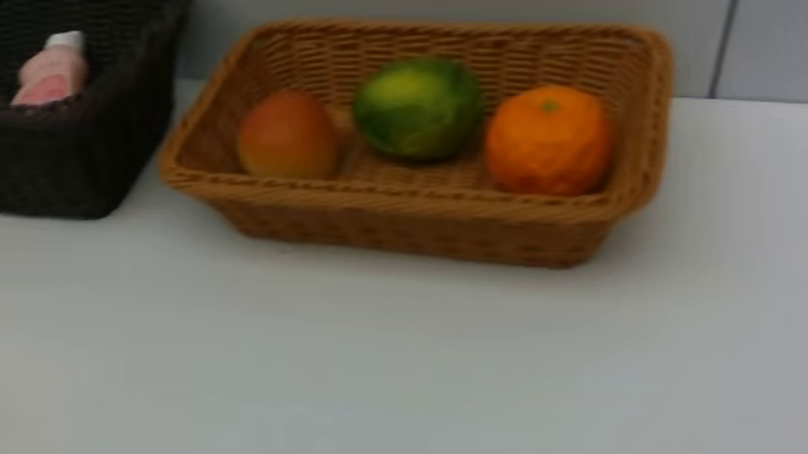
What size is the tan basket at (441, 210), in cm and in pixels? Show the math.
True size ≈ 30.1 cm
Edge pixels: (169, 137), (665, 148)
Apparent size = √((665 - 169)² + (148 - 137)²) = 496 px
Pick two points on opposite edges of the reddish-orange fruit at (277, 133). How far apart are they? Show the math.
True size ≈ 6.5 cm
Edge pixels: (239, 132), (338, 135)
Apparent size = √((338 - 239)² + (135 - 132)²) = 99 px
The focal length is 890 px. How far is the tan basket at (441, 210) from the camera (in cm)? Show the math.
Distance from the camera = focal length × true size / apparent size = 890 × 30.1 / 496 = 54.0 cm
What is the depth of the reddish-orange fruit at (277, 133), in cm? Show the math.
Distance from the camera = focal length × true size / apparent size = 890 × 6.5 / 99 = 58.4 cm
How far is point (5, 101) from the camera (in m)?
0.739
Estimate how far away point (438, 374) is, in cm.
49.6
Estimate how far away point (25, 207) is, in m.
0.637
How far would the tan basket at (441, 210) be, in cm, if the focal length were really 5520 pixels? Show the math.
Distance from the camera = focal length × true size / apparent size = 5520 × 30.1 / 496 = 335.0 cm
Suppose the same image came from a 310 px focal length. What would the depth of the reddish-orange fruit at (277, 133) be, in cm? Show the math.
Distance from the camera = focal length × true size / apparent size = 310 × 6.5 / 99 = 20.4 cm
